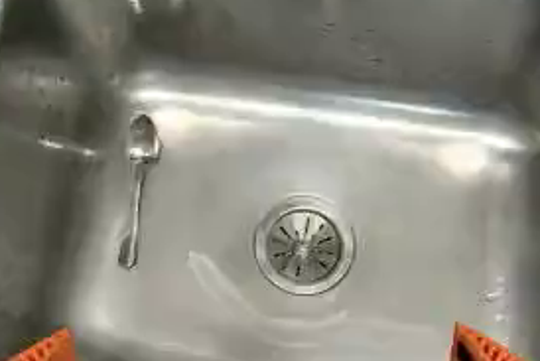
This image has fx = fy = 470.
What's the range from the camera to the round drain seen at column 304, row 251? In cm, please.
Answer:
53.3 cm.
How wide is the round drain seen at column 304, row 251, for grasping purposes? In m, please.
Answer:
0.109 m.
